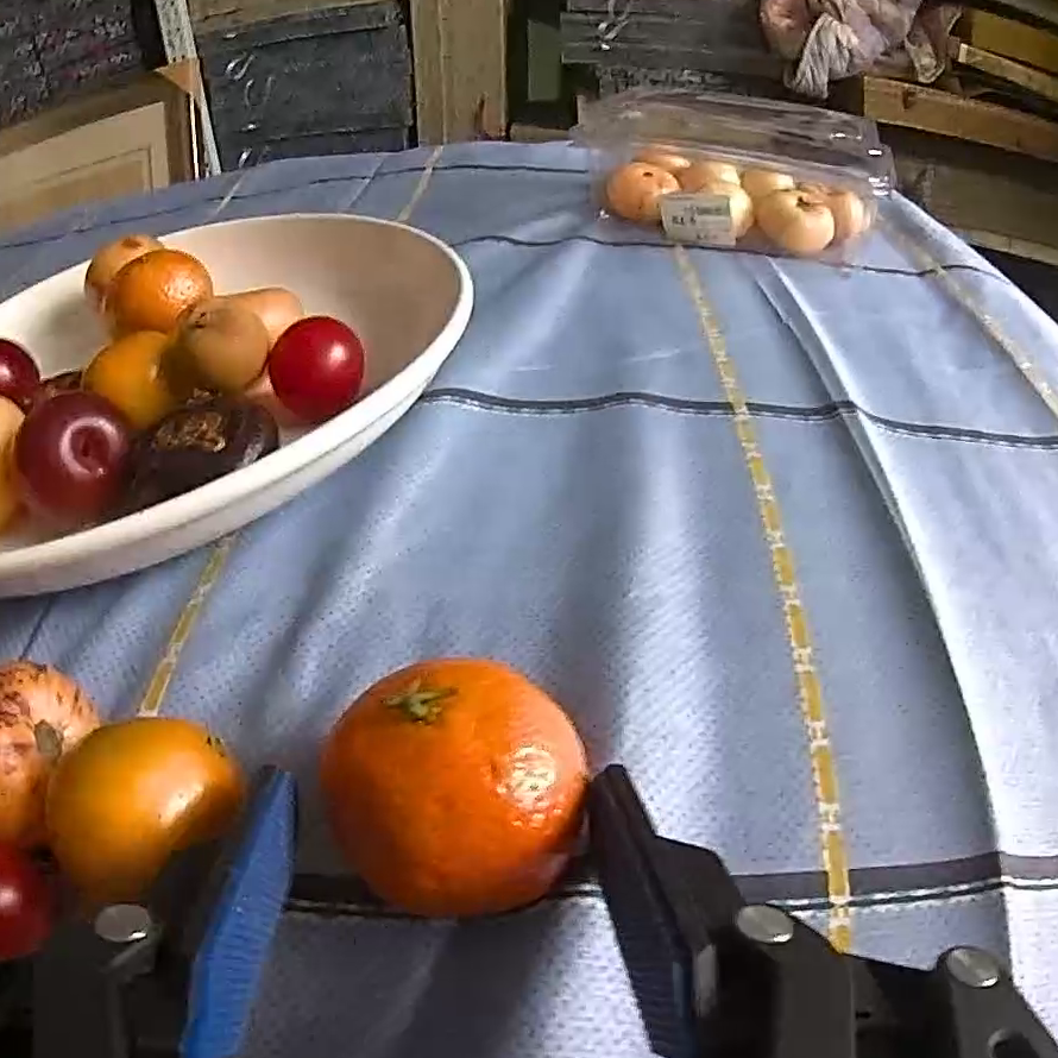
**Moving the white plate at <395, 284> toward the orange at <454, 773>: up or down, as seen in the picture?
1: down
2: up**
1

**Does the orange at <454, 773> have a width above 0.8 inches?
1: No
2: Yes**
2

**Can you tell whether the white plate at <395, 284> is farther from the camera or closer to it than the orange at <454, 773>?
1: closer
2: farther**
2

